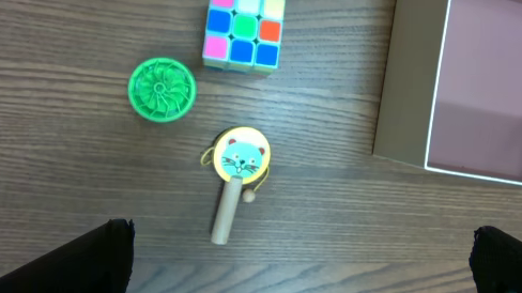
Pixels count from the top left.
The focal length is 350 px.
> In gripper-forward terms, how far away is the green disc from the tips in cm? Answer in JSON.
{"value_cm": 18.8}
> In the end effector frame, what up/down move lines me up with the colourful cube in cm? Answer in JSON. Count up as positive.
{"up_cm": 1.8}
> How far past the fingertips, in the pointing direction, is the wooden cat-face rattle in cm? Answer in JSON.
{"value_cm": 18.0}
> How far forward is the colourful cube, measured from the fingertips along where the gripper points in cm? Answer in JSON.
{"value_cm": 18.8}
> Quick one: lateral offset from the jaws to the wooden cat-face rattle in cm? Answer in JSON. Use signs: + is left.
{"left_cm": 5.2}
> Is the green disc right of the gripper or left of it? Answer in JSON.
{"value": "left"}
